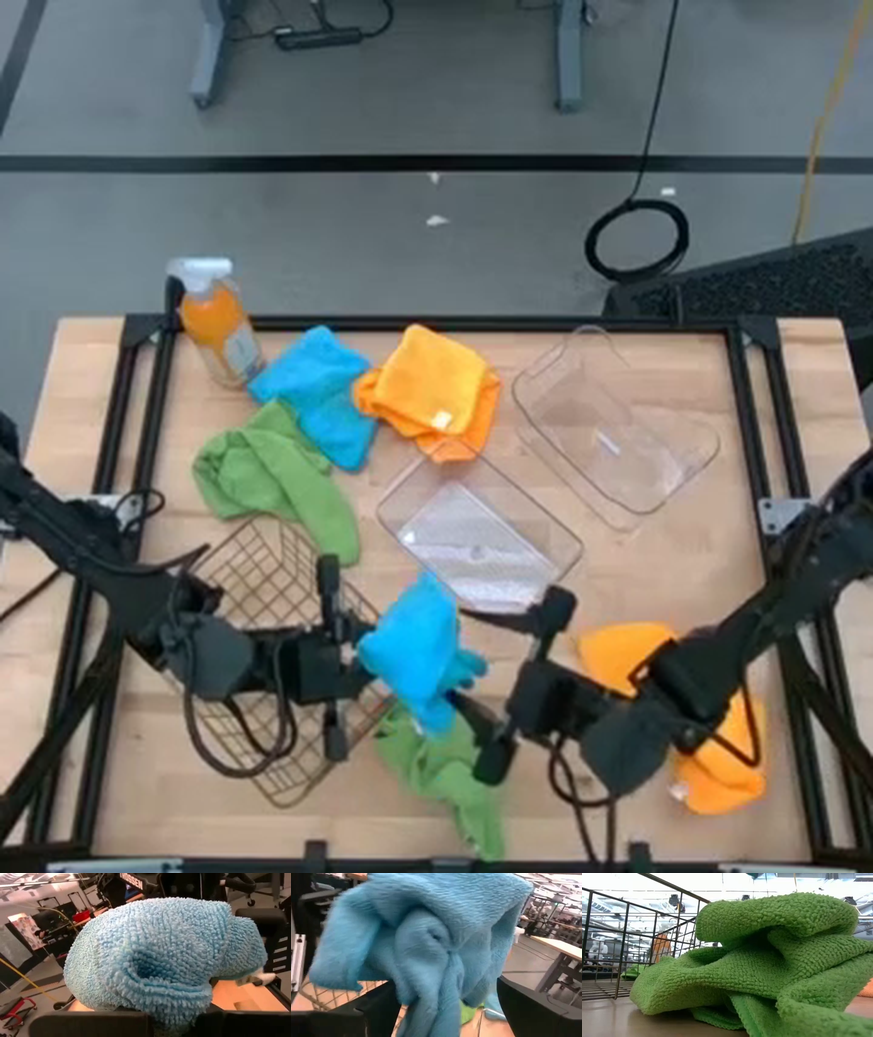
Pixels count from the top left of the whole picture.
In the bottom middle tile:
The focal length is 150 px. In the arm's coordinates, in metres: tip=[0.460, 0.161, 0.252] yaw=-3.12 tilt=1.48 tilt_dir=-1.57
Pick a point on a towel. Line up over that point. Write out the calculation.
Towel: at (426, 941)
Spot straight below the gripper: (452, 981)
Offset right in the image ≈ -0.022 m
Offset up in the image ≈ -0.013 m (measured parallel to the ground, though from here the point appears above the landing spot)
Image right, in the arm's axes = (cos(yaw), sin(yaw)) = (cos(-3.12), sin(-3.12)) = (-1.000, -0.022)
Image up, in the arm's axes = (-sin(yaw), cos(yaw)) = (0.022, -1.000)
Move = offset right · image right + offset up · image up = -0.022 · (-1.000, -0.022) + (-0.013) · (0.022, -1.000) = (0.022, 0.013) m
Goal = tip + move = (0.460, 0.161) + (0.022, 0.013) = (0.482, 0.174) m
Distance to move = √(0.022² + 0.013²) = 0.026 m
Lined up to begin with (within 0.02 m)? 0.026 ≥ 0.02, so no
